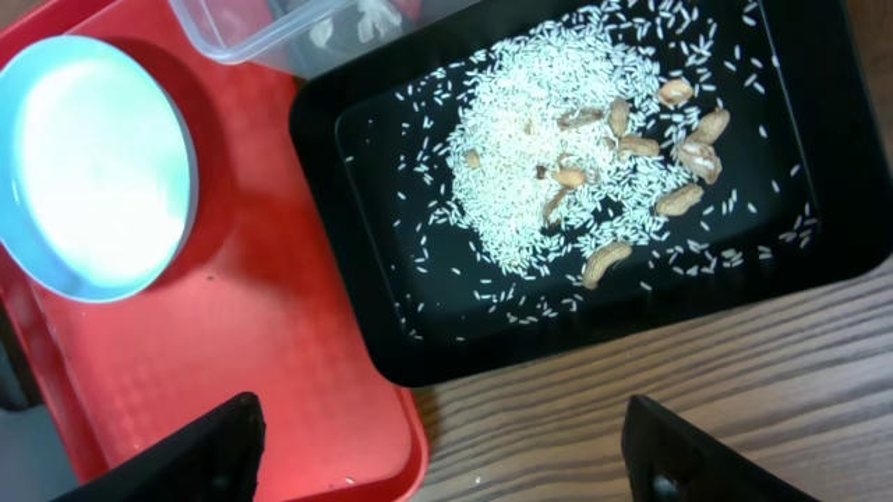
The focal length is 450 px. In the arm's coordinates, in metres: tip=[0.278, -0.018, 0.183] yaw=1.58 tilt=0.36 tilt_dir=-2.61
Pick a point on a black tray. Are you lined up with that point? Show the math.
Black tray: at (814, 109)
Going straight down, the gripper lands at: (501, 271)
Error right in the image ≈ 0.156 m
Error up in the image ≈ 0.091 m
Image right, in the arm's axes = (cos(yaw), sin(yaw)) = (cos(1.58), sin(1.58)) = (-0.009, 1.000)
Image up, in the arm's axes = (-sin(yaw), cos(yaw)) = (-1.000, -0.009)
Move = error right * image right + error up * image up = 0.156 * (-0.009, 1.000) + 0.091 * (-1.000, -0.009) = (-0.092, 0.155) m
Goal = tip + move = (0.278, -0.018) + (-0.092, 0.155) = (0.186, 0.137) m
Distance to move = sqrt((-0.092)^2 + 0.155^2) = 0.180 m
Lined up (within 0.02 m)? 0.180 >= 0.02, so no
